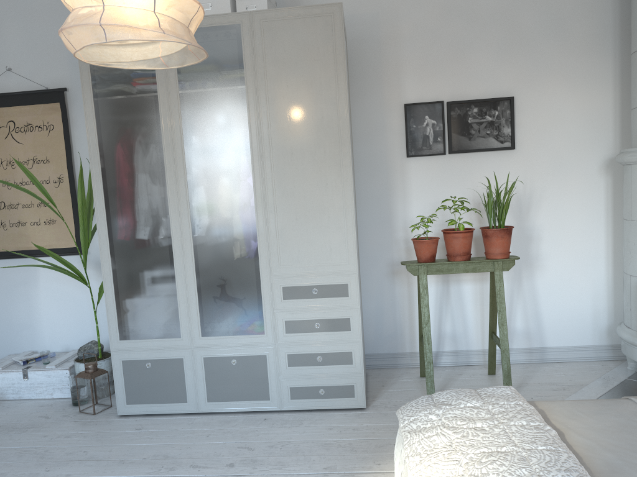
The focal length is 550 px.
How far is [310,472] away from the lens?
2.43m

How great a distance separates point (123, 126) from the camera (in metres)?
6.06

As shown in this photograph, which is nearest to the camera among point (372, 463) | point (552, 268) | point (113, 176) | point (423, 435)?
point (423, 435)

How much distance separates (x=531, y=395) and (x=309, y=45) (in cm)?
228

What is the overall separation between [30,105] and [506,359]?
11.3 feet

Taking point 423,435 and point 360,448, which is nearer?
point 423,435

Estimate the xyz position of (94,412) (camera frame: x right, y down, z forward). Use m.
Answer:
(-1.32, 0.97, 3.25)

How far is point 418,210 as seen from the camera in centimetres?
364

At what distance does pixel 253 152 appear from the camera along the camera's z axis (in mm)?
2943

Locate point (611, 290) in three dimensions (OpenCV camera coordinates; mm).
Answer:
(1909, 277, 3597)

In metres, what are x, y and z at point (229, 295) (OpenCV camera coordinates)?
(-0.94, 0.50, 5.85)

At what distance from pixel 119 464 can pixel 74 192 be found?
198 centimetres

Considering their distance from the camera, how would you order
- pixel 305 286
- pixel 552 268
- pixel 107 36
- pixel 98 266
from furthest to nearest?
pixel 98 266, pixel 552 268, pixel 305 286, pixel 107 36

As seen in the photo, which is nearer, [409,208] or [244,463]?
[244,463]

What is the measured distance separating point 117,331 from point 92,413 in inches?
22.0

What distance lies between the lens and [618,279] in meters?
3.58

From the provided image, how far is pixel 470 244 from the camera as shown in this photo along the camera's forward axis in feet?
10.3

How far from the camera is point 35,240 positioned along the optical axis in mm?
3860

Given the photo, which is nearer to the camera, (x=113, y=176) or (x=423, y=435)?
(x=423, y=435)

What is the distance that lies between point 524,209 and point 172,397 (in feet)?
8.12

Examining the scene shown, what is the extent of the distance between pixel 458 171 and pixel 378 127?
1.94 feet

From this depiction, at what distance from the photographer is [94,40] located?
1.20 m

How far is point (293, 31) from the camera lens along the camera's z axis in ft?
9.37
